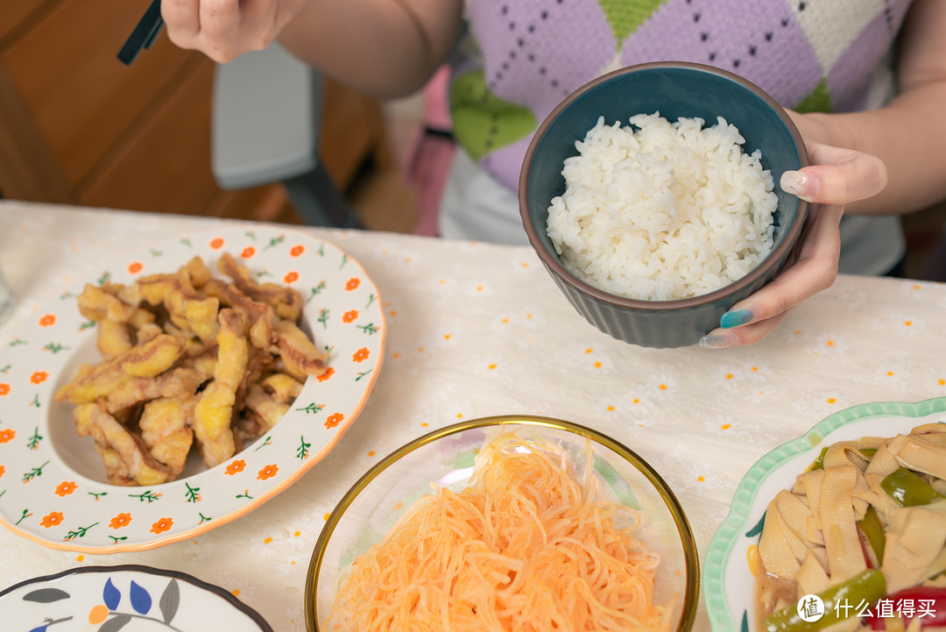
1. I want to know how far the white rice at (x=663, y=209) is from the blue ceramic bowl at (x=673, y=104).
~0.056 metres.
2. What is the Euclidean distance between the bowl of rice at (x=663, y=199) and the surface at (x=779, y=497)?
~0.114 metres.
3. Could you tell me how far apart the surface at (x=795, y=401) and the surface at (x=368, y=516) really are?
~0.183 metres.
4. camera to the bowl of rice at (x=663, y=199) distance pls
~0.337 metres.
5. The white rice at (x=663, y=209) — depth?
~0.341 metres.
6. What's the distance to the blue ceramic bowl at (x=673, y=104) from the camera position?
~0.371 metres.
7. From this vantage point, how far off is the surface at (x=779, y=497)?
~0.310 metres.
